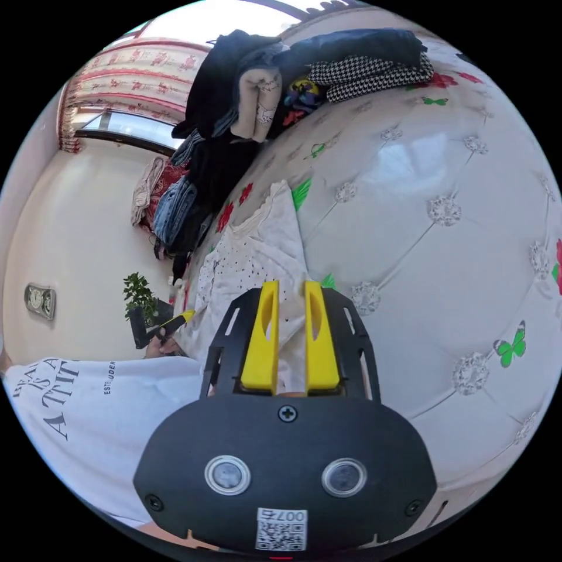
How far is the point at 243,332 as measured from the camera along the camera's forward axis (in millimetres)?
81

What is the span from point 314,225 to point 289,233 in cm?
4.7

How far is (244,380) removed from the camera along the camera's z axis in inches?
2.40

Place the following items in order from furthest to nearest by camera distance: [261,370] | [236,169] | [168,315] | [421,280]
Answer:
[168,315] → [236,169] → [421,280] → [261,370]

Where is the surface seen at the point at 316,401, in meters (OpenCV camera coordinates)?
(0.011, 0.038, 0.048)

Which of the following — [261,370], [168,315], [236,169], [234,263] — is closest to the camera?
[261,370]

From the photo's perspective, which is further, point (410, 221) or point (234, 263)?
point (234, 263)

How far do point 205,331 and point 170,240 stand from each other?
1.773 ft

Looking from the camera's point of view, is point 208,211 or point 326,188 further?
point 208,211

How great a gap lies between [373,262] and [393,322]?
6.3cm

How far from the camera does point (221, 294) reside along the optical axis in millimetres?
419

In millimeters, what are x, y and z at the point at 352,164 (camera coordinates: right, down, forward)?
(105, -185, 194)

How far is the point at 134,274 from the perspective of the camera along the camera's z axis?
88.0 centimetres

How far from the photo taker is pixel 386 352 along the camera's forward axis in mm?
128

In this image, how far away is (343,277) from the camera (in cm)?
18.0

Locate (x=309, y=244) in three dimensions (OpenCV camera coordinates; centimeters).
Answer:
(3.9, -6.1, 23.1)

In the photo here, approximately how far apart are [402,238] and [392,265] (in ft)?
0.10

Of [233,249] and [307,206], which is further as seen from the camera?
[233,249]

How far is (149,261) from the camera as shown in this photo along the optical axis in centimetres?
122.7

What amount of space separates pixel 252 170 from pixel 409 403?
742 mm

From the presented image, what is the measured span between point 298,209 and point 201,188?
0.61 metres

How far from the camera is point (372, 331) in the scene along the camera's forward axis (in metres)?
0.14

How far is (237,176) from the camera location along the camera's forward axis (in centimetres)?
60.1
